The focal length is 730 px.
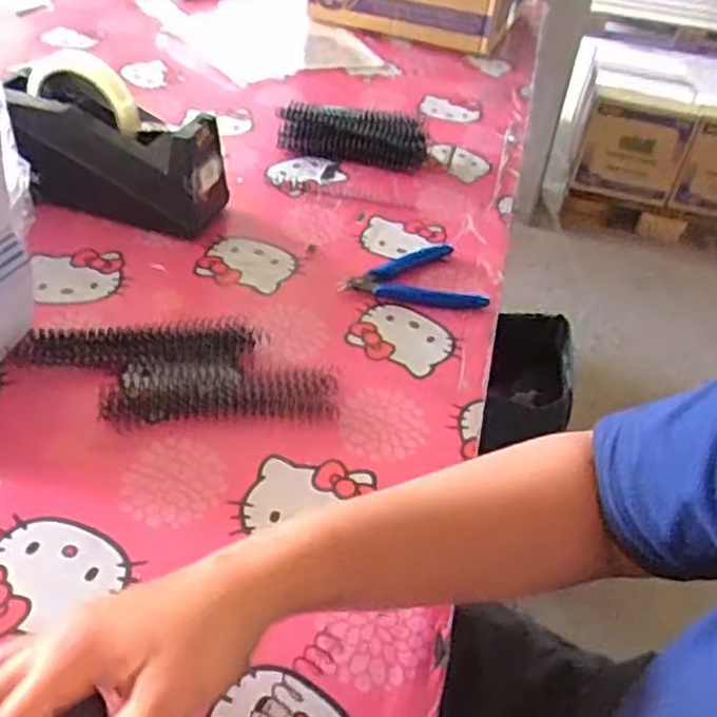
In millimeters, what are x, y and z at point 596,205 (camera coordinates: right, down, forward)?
(726, -468, 2241)

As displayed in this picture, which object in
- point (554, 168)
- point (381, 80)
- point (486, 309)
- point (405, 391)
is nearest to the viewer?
point (405, 391)

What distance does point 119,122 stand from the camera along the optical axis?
2.045ft

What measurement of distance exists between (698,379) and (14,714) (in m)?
1.973

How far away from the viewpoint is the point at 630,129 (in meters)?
2.142

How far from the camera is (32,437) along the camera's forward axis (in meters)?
0.465

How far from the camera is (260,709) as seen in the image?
35.6 centimetres

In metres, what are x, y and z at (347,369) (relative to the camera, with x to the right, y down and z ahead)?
(-0.008, 0.008, 0.540)

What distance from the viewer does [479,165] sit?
0.816 metres

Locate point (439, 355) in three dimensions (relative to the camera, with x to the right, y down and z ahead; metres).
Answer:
(0.062, -0.002, 0.568)

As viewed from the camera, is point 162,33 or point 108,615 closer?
point 108,615

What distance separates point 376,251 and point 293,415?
0.751 ft

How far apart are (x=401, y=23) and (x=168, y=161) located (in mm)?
605

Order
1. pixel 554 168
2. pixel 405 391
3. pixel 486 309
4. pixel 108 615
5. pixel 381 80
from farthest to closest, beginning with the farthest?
pixel 554 168
pixel 381 80
pixel 486 309
pixel 405 391
pixel 108 615

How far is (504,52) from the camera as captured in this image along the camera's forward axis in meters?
1.062

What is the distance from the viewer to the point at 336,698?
1.200 ft

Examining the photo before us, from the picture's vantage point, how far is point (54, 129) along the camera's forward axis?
61.1 centimetres

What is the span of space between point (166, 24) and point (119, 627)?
974mm

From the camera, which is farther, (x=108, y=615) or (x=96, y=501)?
(x=96, y=501)

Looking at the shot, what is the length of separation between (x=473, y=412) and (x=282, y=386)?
13.8cm

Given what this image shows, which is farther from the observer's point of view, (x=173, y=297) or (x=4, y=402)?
(x=173, y=297)

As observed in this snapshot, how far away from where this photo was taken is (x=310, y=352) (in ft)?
1.819

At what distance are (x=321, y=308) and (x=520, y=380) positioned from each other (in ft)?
3.069
